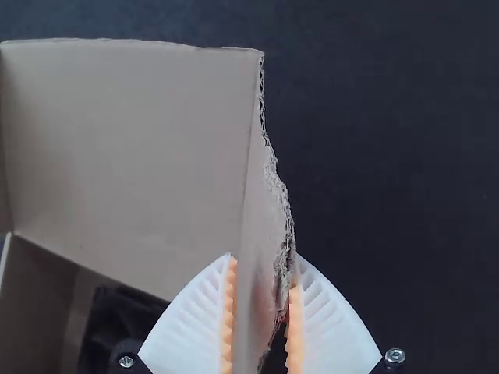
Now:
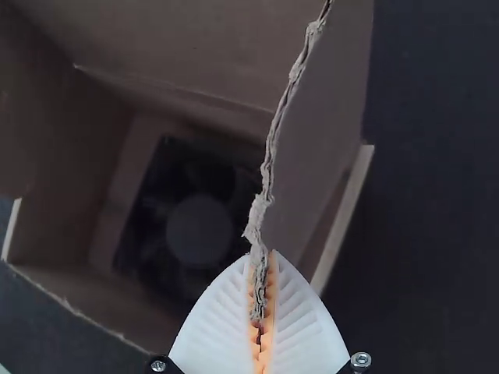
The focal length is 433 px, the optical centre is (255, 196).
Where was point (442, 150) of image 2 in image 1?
[357, 268]
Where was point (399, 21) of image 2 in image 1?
[311, 145]
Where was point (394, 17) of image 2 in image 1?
[306, 142]
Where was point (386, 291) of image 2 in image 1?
out of view
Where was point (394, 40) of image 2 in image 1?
[305, 167]
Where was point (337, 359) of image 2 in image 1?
on the gripper
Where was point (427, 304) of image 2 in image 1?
out of view
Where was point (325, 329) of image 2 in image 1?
on the gripper
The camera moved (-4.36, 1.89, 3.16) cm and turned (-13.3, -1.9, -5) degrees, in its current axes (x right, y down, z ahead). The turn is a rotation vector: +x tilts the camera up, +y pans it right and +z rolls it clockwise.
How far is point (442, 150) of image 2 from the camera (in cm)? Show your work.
Match in image 1: (357, 268)
Lens distortion: too large to triangulate
Estimated depth ≈ 25.1 cm
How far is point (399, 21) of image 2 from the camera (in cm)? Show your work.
Match in image 1: (311, 145)
Lens distortion: too large to triangulate
Estimated depth ≈ 26.0 cm
